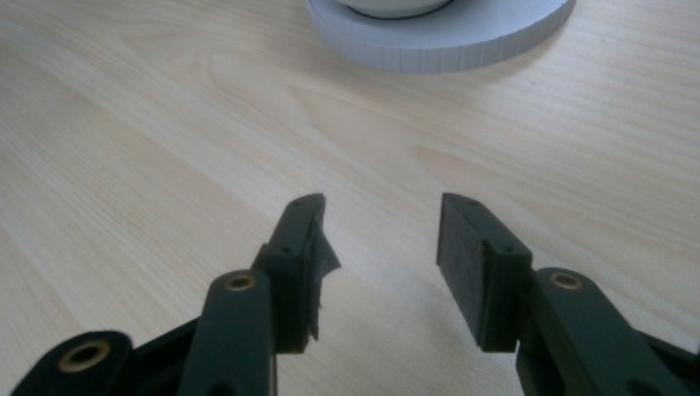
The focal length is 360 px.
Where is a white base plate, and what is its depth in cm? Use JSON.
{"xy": [477, 32], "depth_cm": 17.9}
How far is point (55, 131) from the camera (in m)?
0.218
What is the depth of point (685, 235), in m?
0.125
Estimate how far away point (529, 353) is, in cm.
6.9
